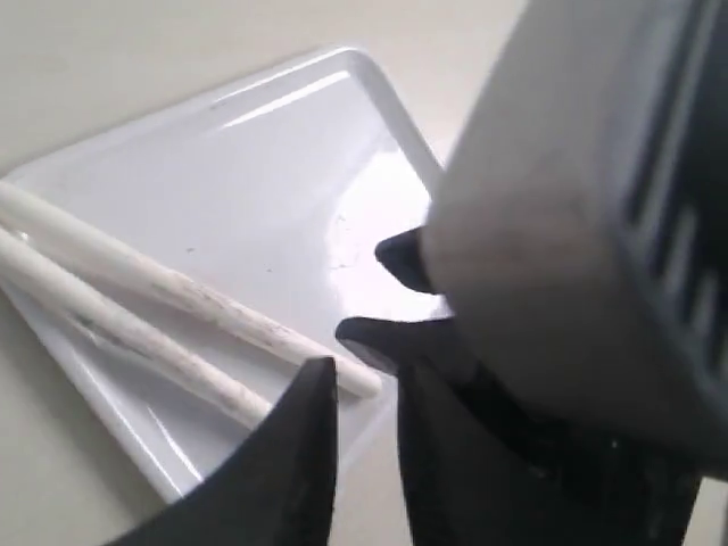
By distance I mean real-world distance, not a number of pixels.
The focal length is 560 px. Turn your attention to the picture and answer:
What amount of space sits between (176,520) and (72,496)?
0.629ft

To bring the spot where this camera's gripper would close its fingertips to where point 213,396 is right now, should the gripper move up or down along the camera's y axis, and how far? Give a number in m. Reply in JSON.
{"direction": "down", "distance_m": 0.037}

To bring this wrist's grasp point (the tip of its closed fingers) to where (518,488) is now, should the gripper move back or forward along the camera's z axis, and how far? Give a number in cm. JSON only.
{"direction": "back", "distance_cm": 5.0}

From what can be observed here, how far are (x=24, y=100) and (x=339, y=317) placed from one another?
184 millimetres

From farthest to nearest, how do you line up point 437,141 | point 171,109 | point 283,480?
1. point 437,141
2. point 171,109
3. point 283,480

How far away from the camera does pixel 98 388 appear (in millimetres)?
232

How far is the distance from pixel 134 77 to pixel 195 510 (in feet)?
0.860

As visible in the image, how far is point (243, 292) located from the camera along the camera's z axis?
0.939 ft

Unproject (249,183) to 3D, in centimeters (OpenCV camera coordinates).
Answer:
(-6.1, -3.5, 30.7)

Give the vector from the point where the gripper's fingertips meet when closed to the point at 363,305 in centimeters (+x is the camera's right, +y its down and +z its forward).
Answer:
(-0.1, 0.3, 21.3)

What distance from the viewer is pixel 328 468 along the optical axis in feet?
0.327

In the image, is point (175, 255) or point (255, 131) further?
point (255, 131)

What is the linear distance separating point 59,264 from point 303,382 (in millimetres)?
179

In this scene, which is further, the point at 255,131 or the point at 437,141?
the point at 437,141

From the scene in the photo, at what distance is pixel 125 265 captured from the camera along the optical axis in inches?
9.97

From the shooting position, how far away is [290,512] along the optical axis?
6.5 cm

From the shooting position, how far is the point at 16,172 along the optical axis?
9.27 inches

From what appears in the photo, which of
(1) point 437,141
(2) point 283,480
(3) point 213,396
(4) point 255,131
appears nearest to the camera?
(2) point 283,480

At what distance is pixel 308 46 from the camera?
1.196ft

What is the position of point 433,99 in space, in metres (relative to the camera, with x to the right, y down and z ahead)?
(0.056, -0.115, 0.435)

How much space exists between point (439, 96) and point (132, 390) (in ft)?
1.027

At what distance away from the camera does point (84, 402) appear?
22.9 cm

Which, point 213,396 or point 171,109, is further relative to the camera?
point 171,109

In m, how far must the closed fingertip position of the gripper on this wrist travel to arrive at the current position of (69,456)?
0.162

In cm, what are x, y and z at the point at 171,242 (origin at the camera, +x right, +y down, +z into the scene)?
(-9.1, -0.2, 26.9)

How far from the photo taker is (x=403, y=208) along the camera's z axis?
0.378 metres

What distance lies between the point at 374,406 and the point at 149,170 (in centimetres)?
17.4
